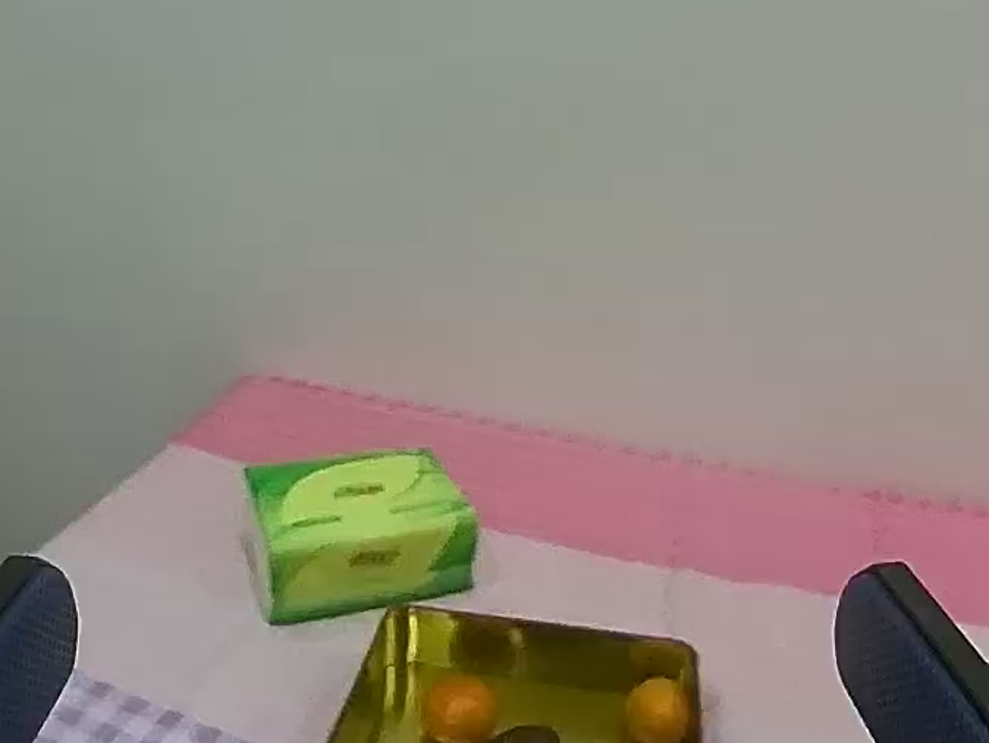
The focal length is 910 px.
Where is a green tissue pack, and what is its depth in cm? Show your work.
Location: (379, 527)
Opposite edges: (248, 546), (476, 523)
Apparent size = √((476 − 248)² + (546 − 523)²) = 229 px
Physical size ≈ 13.9 cm
Distance = focal length × physical size ÷ apparent size = 910 × 13.9 ÷ 229 = 55.2 cm
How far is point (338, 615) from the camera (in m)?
0.533
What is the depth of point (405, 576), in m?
0.540
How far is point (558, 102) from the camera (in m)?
0.661
